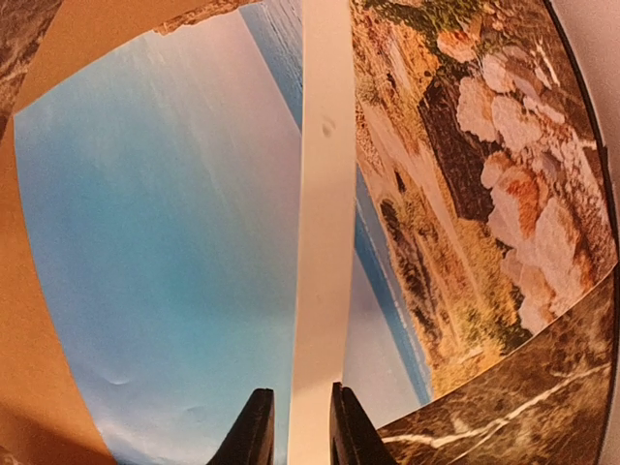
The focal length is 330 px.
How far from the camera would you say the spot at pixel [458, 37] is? 7.6 inches.
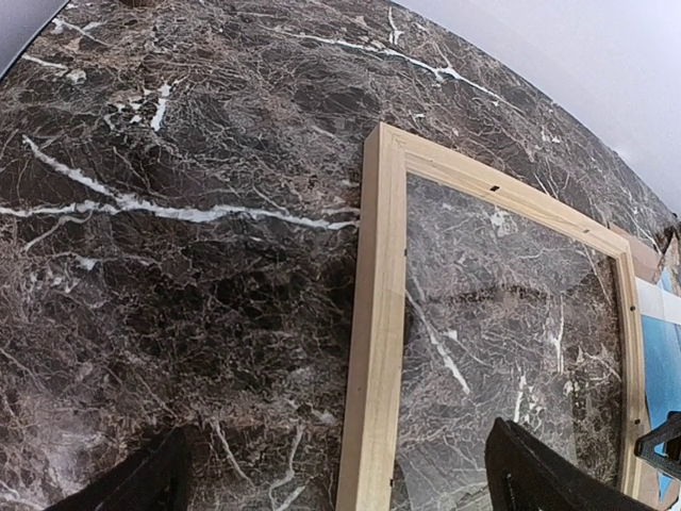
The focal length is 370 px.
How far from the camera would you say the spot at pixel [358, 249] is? 8.5 inches.
